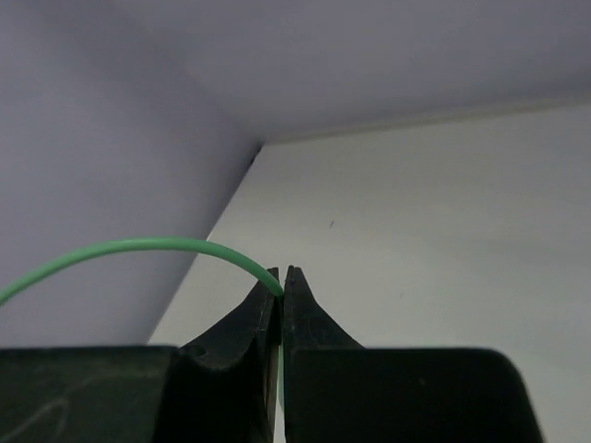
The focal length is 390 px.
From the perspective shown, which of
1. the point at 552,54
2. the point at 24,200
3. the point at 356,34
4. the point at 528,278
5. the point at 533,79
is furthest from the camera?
the point at 24,200

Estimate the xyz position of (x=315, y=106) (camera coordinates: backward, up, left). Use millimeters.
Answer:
(-660, 193, -34)

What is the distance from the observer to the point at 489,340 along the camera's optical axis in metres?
0.32

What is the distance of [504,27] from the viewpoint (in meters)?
0.39

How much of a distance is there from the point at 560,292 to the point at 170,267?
65.8 centimetres

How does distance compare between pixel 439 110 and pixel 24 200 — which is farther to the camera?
pixel 24 200

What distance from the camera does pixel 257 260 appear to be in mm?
605

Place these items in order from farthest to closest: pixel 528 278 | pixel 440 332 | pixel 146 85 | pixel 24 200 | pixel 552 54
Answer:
1. pixel 146 85
2. pixel 24 200
3. pixel 552 54
4. pixel 440 332
5. pixel 528 278

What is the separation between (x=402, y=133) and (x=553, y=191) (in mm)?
229

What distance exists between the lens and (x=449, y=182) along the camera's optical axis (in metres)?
0.44

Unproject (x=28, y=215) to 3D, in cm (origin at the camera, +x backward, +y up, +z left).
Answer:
(-62.6, 0.9, 42.9)

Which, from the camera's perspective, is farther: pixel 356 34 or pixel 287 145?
pixel 287 145

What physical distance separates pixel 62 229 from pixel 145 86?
0.29 meters

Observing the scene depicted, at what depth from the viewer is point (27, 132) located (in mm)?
619

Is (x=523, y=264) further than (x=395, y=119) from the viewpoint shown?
No

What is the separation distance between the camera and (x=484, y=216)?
0.39m

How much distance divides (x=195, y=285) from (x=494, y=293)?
49.4 cm

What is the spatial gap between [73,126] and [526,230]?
67.9 centimetres

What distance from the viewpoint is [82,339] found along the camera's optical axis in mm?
687

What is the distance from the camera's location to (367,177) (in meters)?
0.54

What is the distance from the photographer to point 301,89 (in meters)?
0.64

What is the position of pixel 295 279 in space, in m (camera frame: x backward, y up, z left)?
(-0.131, -0.019, 0.000)

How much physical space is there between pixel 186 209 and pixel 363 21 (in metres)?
0.49
